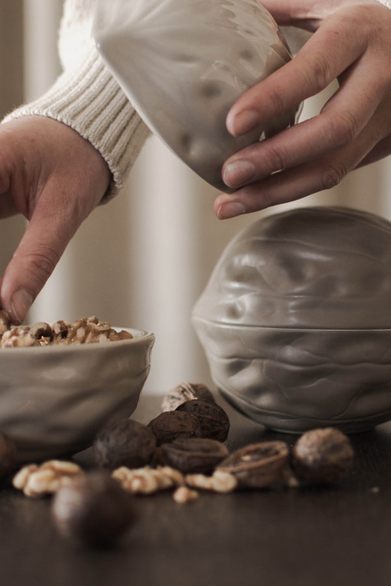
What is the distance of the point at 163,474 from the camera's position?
0.36m

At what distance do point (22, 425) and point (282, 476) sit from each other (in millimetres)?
165

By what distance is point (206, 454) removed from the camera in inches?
14.9

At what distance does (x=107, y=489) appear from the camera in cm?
28

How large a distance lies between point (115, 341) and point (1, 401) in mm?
80

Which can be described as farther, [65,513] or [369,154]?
[369,154]

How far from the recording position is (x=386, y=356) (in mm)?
487

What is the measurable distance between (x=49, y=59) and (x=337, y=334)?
104 centimetres

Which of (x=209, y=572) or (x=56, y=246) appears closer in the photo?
(x=209, y=572)

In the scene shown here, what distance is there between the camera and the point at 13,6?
1.30 metres

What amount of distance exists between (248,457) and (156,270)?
0.98 meters

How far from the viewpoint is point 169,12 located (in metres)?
0.41

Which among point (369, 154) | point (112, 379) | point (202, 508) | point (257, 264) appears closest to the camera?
point (202, 508)

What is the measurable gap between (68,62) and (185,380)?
72 centimetres

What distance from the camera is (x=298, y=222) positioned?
53cm

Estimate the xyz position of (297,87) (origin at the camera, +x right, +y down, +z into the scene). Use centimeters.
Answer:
(7, -14, 43)

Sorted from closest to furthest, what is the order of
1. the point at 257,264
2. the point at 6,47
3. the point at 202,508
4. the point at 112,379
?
the point at 202,508
the point at 112,379
the point at 257,264
the point at 6,47

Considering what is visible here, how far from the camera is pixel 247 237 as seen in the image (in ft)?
1.80

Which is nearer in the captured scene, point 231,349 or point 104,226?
point 231,349

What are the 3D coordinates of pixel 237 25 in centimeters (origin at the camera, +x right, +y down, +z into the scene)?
(3, -19, 43)

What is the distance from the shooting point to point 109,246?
1348 millimetres

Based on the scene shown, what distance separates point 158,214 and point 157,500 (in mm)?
1027

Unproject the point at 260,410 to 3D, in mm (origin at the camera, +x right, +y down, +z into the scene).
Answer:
(56, 100, 524)
